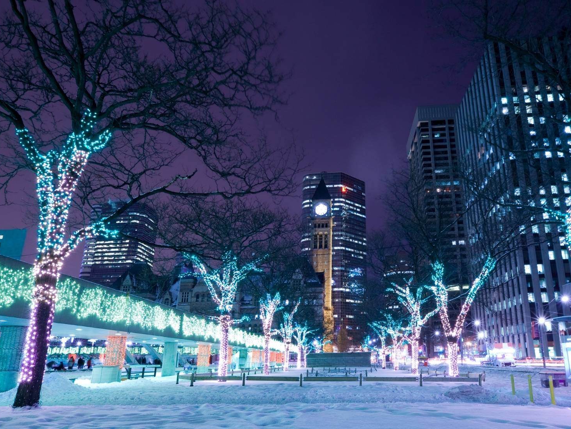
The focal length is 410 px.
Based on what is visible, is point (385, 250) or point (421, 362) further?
point (421, 362)

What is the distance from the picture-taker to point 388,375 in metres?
30.7

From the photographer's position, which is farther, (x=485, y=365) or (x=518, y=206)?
(x=485, y=365)

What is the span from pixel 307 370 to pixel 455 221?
2425 centimetres

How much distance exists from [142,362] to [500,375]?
47.4 meters

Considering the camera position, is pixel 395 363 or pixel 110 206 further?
pixel 395 363

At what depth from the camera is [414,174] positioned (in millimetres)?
27343

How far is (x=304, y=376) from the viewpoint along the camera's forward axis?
2965cm

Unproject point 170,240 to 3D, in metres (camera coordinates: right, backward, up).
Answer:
(-7.62, -27.80, -1.75)

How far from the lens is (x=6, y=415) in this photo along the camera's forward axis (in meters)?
9.32

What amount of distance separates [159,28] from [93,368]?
21607 millimetres

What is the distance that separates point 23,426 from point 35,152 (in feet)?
23.8

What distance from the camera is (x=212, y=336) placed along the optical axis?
39558 mm

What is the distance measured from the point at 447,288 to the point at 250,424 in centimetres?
2428

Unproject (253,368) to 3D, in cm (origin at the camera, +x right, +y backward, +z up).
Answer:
(-405, -5361, -1989)

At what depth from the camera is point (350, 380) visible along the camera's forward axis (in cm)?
2476

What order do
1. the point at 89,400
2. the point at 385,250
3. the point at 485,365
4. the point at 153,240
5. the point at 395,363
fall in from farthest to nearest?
the point at 485,365, the point at 395,363, the point at 385,250, the point at 153,240, the point at 89,400

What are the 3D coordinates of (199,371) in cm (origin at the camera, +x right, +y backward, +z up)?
(-740, -3621, -1364)

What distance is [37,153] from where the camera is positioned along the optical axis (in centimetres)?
1198

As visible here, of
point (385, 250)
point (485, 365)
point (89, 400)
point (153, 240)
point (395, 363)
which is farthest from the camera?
point (485, 365)

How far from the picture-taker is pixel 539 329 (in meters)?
72.0

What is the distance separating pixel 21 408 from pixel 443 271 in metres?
23.3

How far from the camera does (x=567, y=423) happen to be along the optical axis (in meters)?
7.93
